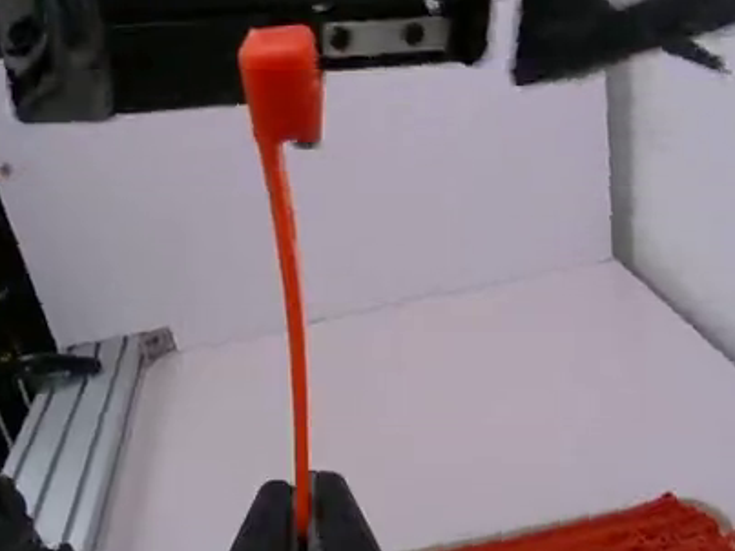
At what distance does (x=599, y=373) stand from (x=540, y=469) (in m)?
0.164

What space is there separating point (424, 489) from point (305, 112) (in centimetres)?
64.7

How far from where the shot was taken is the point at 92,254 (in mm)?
894

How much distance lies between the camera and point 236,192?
2.917 feet

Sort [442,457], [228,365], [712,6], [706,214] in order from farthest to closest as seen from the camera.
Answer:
[228,365]
[706,214]
[442,457]
[712,6]

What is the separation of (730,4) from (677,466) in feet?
2.069

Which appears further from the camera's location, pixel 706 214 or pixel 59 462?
pixel 706 214

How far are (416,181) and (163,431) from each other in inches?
17.18

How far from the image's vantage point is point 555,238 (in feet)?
3.238

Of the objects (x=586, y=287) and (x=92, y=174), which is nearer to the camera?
(x=92, y=174)

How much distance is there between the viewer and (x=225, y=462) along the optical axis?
0.751 meters

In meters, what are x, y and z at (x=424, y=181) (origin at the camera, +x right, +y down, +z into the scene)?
(0.071, -0.120, 0.924)

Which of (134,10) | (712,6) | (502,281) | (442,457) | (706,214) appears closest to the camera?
(712,6)

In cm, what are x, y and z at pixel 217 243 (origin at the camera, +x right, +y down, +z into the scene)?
(-19.4, -4.1, 91.4)

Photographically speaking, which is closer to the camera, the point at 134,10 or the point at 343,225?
the point at 134,10

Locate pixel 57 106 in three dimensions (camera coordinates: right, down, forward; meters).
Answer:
(-0.063, -0.034, 0.139)

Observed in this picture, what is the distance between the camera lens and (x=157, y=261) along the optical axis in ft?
2.992

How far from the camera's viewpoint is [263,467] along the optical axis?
29.04 inches

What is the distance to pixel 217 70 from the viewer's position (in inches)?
6.45

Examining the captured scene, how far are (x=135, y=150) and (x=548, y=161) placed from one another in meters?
0.521

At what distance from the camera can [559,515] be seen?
63.6cm

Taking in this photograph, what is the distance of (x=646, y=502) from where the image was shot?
0.623 m

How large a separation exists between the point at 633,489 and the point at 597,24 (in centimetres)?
58.5
